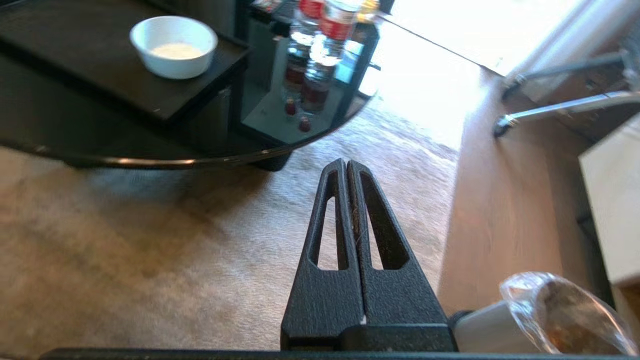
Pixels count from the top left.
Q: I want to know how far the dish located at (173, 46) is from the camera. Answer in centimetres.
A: The camera sees the dish located at (173, 46) at a depth of 55.3 centimetres.
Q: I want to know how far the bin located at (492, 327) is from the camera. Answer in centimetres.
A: The camera sees the bin located at (492, 327) at a depth of 70.3 centimetres.
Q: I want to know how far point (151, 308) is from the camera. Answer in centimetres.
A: The camera sees point (151, 308) at a depth of 70.4 centimetres.
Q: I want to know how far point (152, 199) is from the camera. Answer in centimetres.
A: The camera sees point (152, 199) at a depth of 85.6 centimetres.
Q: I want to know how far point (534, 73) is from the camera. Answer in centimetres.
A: The camera sees point (534, 73) at a depth of 159.4 centimetres.
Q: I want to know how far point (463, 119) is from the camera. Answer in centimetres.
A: The camera sees point (463, 119) at a depth of 149.8 centimetres.
